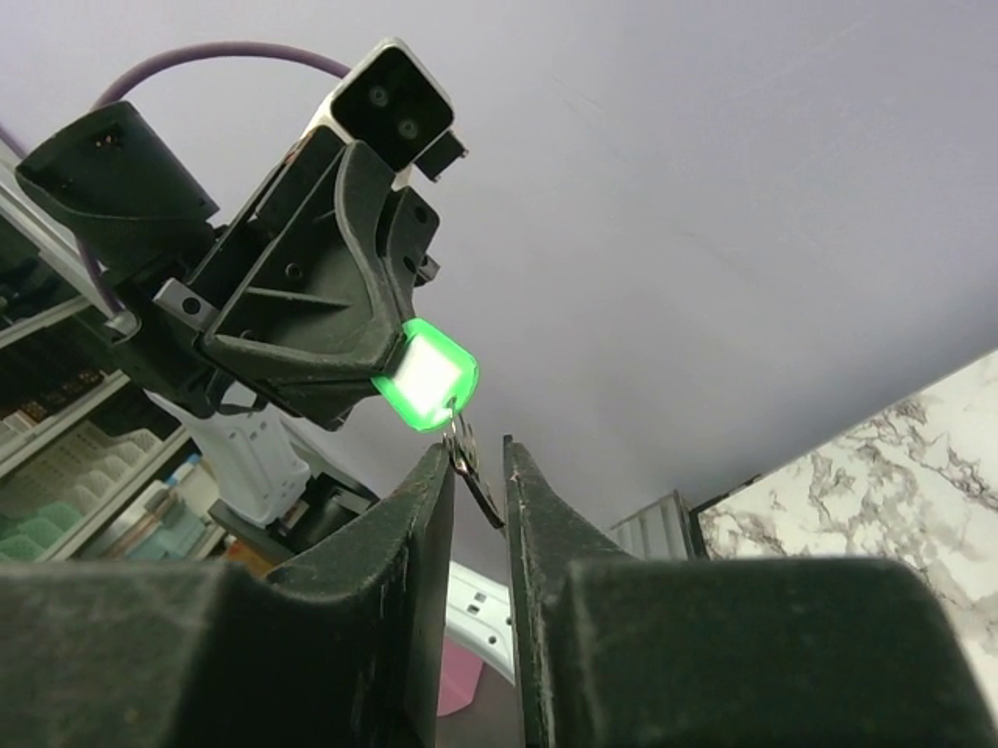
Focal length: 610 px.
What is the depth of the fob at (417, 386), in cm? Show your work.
Real span ≈ 2.2 cm
Edge pixels: (398, 413), (453, 339)
Apparent span = √((453 − 398)² + (413 − 339)²) = 92 px
Distance = focal length × real span ÷ apparent span = 610 × 2.2 ÷ 92 = 14.6 cm
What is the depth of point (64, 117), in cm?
57.7
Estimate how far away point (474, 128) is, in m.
0.548
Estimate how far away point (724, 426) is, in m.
0.662
